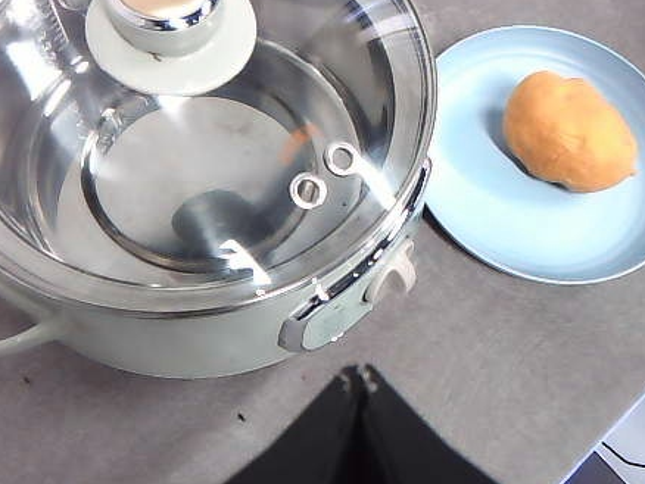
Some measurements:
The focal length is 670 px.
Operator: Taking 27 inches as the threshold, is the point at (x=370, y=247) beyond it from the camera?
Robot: Nope
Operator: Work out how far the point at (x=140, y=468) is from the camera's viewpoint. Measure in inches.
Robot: 14.9 inches
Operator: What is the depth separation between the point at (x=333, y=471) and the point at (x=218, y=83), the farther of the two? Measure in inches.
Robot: 7.4 inches
